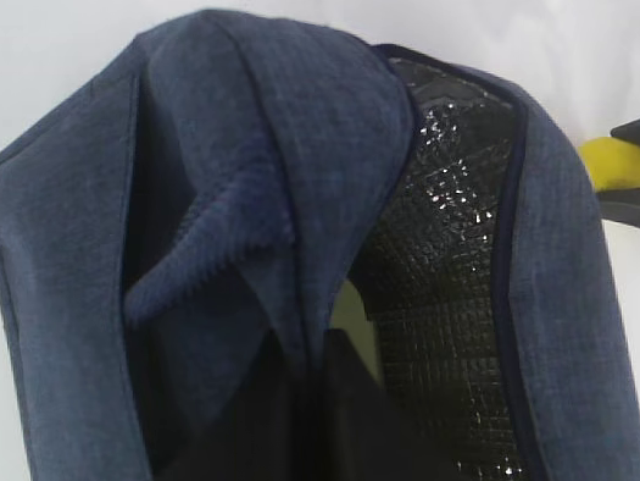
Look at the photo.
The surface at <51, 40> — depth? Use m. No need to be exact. I'd estimate 0.22 m.
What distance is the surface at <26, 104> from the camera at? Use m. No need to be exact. Approximately 0.22 m.
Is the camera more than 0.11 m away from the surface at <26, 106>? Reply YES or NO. YES
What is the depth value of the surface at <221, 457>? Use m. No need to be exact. Estimated at 0.08 m.
